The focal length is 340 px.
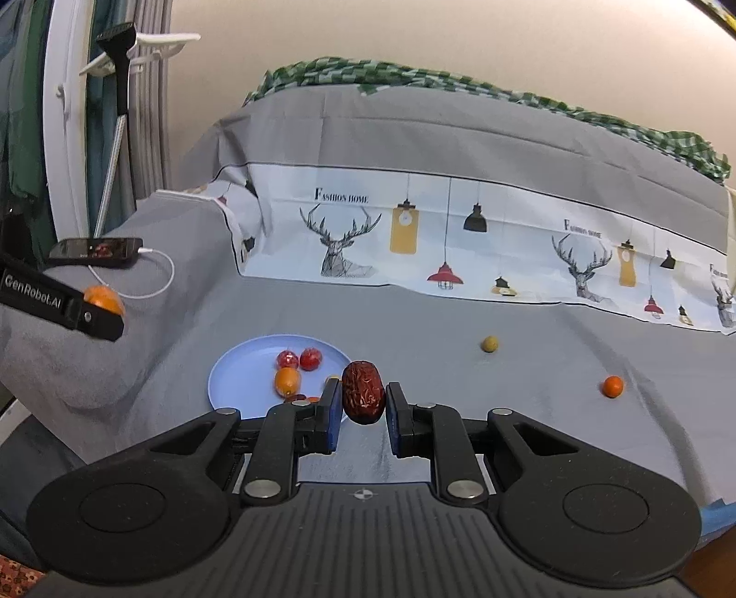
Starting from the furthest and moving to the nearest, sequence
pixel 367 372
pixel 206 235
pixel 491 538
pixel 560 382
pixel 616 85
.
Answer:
1. pixel 616 85
2. pixel 206 235
3. pixel 560 382
4. pixel 367 372
5. pixel 491 538

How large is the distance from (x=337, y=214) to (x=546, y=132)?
569 millimetres

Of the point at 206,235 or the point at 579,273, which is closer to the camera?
the point at 206,235

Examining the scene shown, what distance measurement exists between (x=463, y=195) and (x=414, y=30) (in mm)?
527

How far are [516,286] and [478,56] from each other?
0.661 m

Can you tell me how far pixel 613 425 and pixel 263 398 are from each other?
0.509 metres

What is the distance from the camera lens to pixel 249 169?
759 mm

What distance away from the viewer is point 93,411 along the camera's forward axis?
29.5cm

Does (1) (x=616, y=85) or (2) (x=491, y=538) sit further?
(1) (x=616, y=85)

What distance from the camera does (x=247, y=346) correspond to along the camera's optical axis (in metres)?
0.483

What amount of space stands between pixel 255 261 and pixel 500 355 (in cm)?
55.3

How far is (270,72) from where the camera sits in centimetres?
81.5

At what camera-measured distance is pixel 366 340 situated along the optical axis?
559 millimetres

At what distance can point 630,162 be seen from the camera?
26.05 inches

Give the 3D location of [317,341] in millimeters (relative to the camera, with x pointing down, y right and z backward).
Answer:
(47, -71, -508)

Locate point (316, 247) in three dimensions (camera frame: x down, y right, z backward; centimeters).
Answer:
(-14.3, -11.3, -78.9)

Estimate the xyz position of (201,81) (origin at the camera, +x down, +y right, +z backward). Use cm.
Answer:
(-74.9, -54.0, -85.7)

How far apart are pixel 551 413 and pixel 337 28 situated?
42.19 inches

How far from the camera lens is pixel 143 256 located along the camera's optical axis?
430 millimetres

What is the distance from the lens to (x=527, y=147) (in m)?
0.703

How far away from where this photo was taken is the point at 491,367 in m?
0.513

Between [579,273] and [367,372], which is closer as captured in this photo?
[367,372]

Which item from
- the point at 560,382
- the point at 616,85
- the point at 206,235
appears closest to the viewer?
the point at 560,382
